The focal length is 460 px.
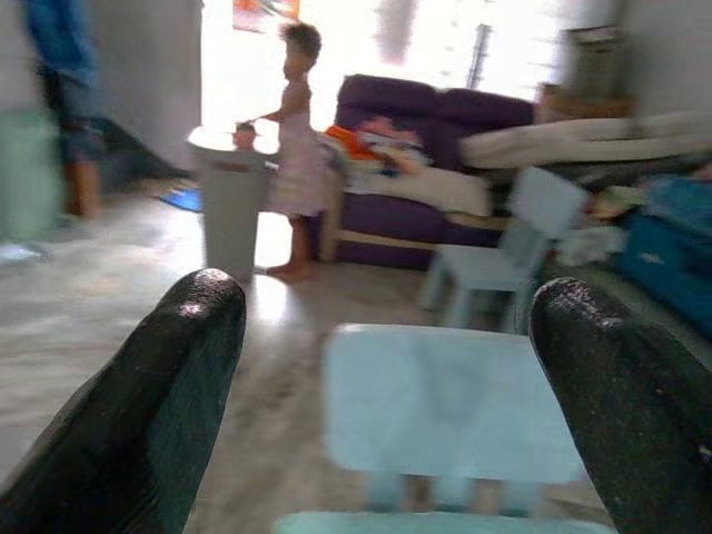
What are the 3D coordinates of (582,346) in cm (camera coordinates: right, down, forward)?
(4.1, 1.5, 8.3)

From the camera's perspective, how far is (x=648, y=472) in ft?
0.22

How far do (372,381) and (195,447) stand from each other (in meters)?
0.49

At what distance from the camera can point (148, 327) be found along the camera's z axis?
2.95 inches

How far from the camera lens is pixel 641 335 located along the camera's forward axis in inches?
2.91

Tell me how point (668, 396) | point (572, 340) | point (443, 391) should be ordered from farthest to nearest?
1. point (443, 391)
2. point (572, 340)
3. point (668, 396)

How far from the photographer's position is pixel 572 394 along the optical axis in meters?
0.09

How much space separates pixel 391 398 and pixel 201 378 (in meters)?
0.51

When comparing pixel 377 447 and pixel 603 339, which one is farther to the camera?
pixel 377 447

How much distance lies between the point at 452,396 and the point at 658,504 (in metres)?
0.52

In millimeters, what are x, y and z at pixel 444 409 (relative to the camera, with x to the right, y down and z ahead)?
(107, 179, 566)

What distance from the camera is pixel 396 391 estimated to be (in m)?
0.56

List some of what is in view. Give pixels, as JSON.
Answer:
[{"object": "purple couch", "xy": [389, 216]}]

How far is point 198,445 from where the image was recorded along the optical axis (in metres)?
0.08

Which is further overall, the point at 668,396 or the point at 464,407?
the point at 464,407

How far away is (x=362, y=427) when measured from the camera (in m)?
0.57

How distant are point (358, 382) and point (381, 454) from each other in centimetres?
10.9

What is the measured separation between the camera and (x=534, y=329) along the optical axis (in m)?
0.10
